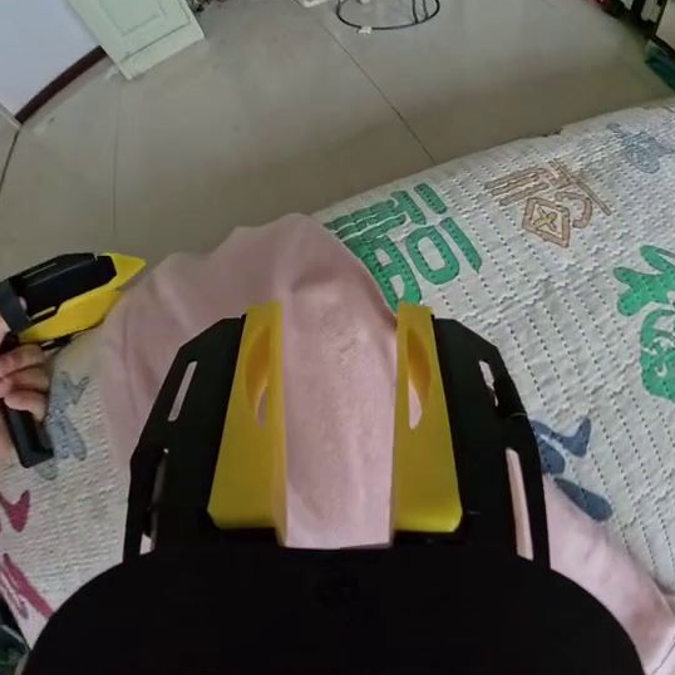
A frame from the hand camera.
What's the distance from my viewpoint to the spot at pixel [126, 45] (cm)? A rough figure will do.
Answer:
That's 116 centimetres.
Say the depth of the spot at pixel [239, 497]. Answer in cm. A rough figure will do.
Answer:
Looks like 7 centimetres.
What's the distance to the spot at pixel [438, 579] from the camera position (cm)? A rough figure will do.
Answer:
Approximately 5 centimetres.
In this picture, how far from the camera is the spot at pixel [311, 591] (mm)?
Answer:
About 46 millimetres from the camera.
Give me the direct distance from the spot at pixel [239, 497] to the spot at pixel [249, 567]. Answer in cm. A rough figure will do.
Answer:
Approximately 2 centimetres.
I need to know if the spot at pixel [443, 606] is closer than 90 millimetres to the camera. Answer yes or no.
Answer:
yes
